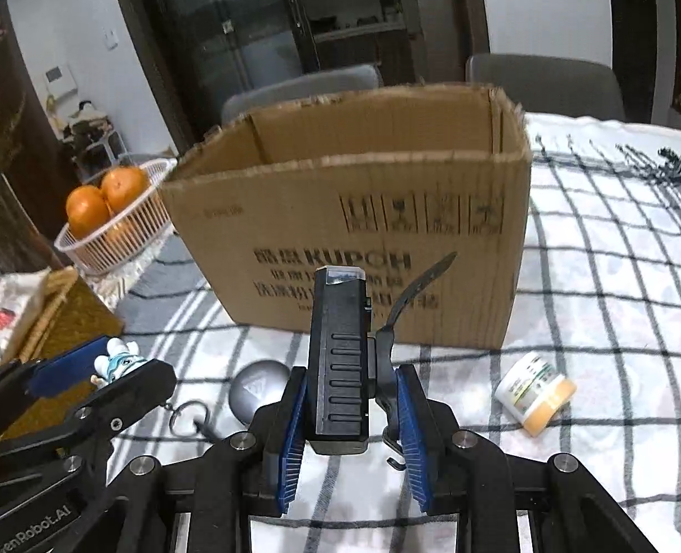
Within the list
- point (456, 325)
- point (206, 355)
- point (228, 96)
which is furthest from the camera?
point (228, 96)

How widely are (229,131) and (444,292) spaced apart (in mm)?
229

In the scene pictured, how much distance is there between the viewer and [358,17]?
2.71 meters

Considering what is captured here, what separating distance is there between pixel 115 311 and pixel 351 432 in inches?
15.55

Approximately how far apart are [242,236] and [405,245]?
103mm

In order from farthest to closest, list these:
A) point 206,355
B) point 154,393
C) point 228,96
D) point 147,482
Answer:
point 228,96, point 206,355, point 154,393, point 147,482

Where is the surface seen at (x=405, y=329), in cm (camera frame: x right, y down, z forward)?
(4.5, 3.7, 23.5)

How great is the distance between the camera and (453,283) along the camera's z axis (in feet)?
0.62

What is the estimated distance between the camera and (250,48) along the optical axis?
4.212 feet

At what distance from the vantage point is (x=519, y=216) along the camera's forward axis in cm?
14.6

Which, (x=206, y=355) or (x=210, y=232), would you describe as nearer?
(x=210, y=232)

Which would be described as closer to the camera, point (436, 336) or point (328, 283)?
point (328, 283)

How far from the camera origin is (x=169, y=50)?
1.29 meters

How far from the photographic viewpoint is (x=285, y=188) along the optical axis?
0.17 metres

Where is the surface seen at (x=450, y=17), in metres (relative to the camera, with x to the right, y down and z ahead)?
(0.479, -1.166, 1.149)

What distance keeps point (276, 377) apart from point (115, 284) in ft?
1.17

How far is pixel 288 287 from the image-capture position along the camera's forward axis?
23.6 centimetres

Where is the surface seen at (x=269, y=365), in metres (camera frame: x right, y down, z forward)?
(-0.052, 0.064, 0.238)

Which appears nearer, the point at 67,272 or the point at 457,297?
the point at 457,297

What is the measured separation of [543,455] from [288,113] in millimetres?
338

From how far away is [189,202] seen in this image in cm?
20.3

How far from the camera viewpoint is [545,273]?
10.42 inches
